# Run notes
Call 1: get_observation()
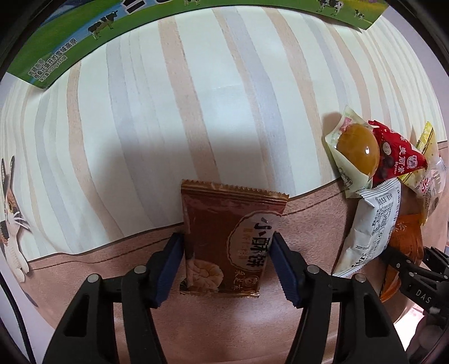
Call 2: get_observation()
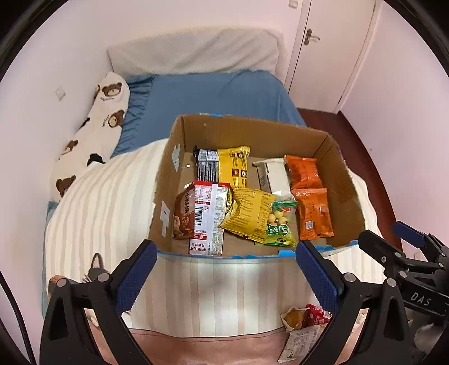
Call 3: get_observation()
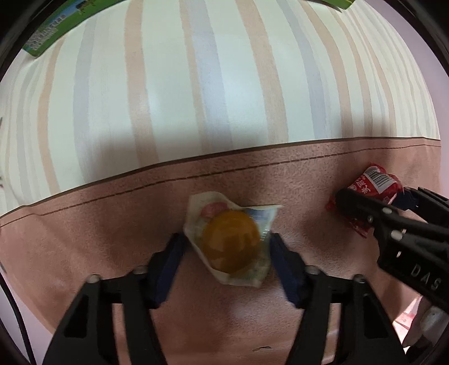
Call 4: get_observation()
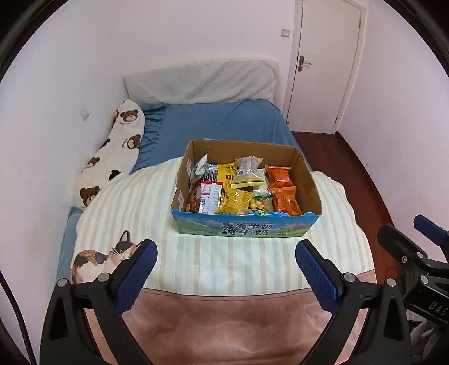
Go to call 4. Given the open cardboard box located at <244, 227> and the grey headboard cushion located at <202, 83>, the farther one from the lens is the grey headboard cushion.
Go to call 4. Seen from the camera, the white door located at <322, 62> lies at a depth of 1158 mm.
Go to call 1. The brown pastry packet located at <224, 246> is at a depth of 104 mm.
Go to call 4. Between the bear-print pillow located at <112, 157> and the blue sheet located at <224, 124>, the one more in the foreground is the bear-print pillow.
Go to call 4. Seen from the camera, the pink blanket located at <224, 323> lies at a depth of 291 mm.
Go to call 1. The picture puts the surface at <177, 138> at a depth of 108 mm.
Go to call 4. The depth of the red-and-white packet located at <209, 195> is 409 mm.
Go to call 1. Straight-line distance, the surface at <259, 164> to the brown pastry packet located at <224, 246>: 59 mm.
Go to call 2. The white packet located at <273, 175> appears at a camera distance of 318 mm.
